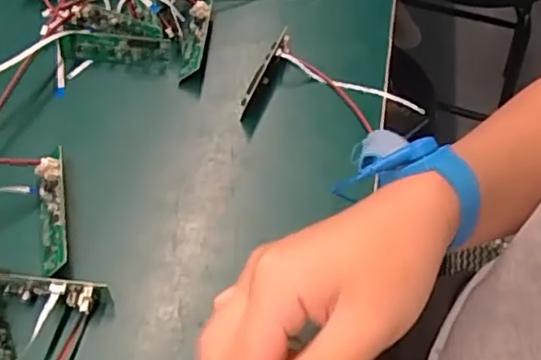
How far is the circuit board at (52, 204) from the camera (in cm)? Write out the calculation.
Endpoints: (49, 157), (57, 275)
True size ≈ 7.0 cm
Size in the image = √((57 - 49)² + (275 - 157)²) = 118 px
Focal length ≈ 600 px
Distance = focal length · true size / size in the image = 600 · 7.0 / 118 = 35.6 cm
